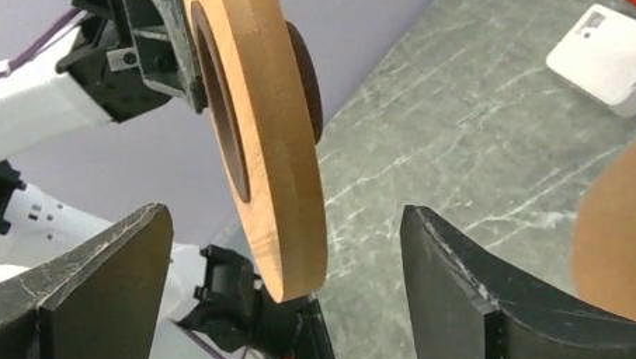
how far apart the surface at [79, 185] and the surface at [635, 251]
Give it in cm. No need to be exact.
78 cm

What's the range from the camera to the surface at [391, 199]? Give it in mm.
About 687 mm from the camera.

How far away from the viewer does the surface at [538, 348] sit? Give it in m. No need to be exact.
Somewhere near 0.06 m.

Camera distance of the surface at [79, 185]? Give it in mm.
Somewhere near 869 mm.

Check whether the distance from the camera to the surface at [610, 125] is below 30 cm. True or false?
False.

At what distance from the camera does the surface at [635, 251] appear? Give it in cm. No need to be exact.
Depth: 25 cm.

